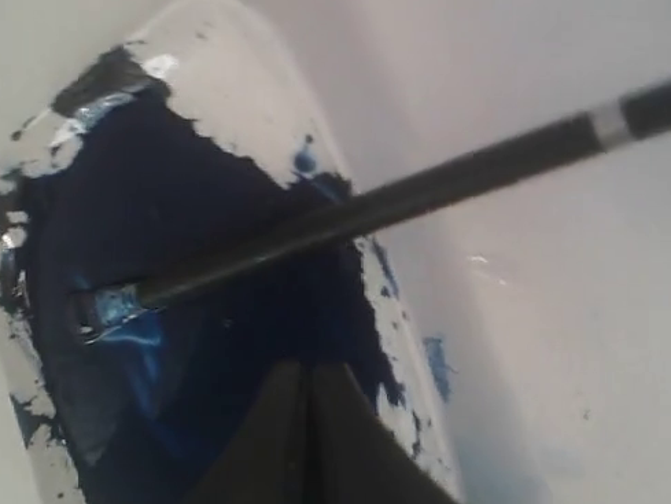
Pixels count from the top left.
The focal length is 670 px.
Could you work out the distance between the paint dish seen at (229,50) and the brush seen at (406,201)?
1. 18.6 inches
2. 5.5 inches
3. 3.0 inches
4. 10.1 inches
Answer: 3.
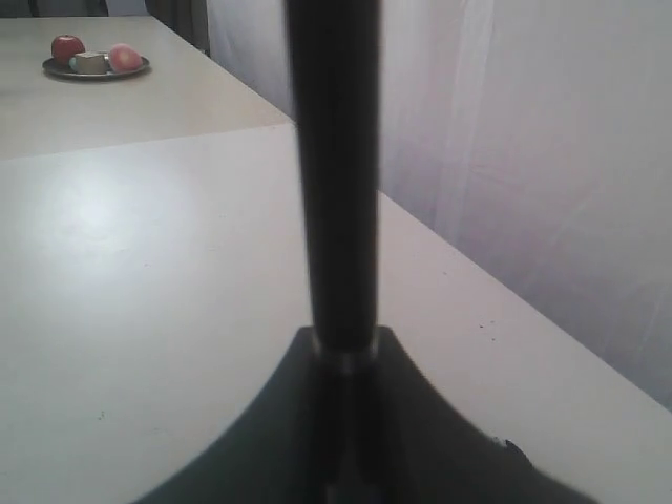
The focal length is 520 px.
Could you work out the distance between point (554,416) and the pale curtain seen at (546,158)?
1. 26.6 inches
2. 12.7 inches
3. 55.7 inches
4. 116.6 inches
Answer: 2.
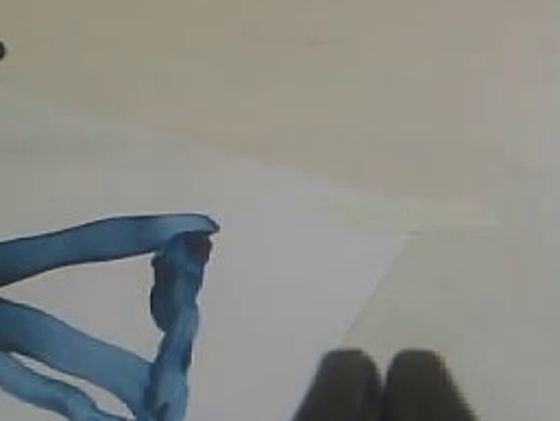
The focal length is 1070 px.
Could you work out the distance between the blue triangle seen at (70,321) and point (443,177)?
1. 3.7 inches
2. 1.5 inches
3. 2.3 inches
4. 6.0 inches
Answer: 4.
